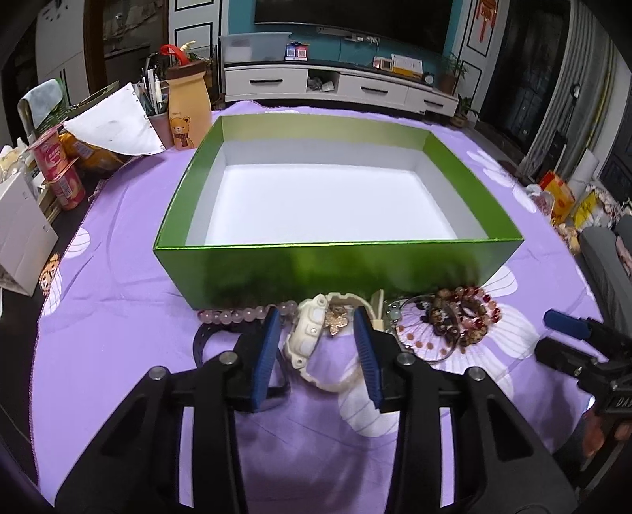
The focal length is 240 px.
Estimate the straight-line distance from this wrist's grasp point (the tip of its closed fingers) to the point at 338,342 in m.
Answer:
0.05

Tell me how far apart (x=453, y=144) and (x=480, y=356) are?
484mm

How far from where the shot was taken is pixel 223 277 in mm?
137

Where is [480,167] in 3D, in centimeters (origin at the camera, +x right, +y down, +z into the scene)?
(35.0, -17.6, 40.6)

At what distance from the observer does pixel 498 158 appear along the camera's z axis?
1.70 meters

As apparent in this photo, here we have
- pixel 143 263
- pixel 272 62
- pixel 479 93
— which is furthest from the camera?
pixel 479 93

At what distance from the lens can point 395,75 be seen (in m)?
1.52

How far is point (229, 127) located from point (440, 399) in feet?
1.00

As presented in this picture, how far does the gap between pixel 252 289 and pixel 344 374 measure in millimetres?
85

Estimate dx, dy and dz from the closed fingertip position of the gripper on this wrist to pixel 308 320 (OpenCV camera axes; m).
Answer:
(-0.004, 0.004, 0.002)

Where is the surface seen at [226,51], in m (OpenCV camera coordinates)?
(-0.609, -1.361, 1.159)

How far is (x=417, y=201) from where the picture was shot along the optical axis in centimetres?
28.1

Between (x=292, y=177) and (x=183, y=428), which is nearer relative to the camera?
(x=183, y=428)

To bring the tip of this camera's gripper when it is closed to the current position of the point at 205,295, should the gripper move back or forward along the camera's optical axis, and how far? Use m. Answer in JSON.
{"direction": "forward", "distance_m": 0.021}

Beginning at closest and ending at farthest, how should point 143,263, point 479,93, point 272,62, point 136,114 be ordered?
point 143,263 < point 136,114 < point 272,62 < point 479,93

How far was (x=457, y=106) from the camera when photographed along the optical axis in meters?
1.84

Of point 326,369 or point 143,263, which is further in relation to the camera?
point 143,263

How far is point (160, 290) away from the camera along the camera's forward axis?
171 millimetres

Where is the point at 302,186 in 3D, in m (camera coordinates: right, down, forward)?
(-0.015, -0.073, 0.273)

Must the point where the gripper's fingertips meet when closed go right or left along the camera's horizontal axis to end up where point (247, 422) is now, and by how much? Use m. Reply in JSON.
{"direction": "left", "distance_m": 0.043}

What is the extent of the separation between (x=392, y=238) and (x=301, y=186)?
0.388 ft

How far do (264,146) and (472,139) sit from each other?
2500 mm

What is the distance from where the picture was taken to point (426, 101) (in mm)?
1677

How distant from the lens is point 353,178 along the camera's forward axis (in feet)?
0.97

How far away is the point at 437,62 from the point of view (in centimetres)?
156.6

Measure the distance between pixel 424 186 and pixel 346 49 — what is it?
199.9 cm

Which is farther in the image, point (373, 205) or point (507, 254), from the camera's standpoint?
point (373, 205)
